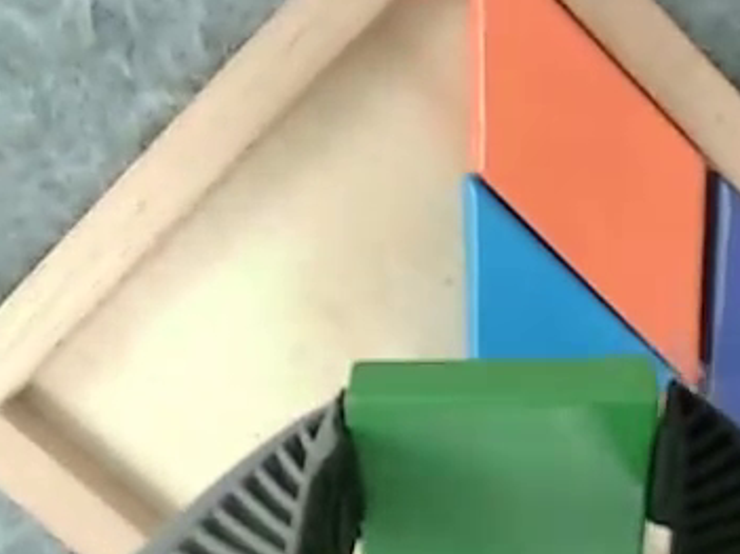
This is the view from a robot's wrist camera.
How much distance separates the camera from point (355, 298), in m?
Its depth is about 0.154 m.

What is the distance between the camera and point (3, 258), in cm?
Estimated at 15.8 cm.

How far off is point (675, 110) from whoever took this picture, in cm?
It's roughly 13.8 cm from the lens.

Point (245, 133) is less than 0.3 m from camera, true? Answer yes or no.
Yes.

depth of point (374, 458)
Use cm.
11.9 cm from the camera.

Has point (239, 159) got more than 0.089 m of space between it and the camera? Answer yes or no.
Yes.

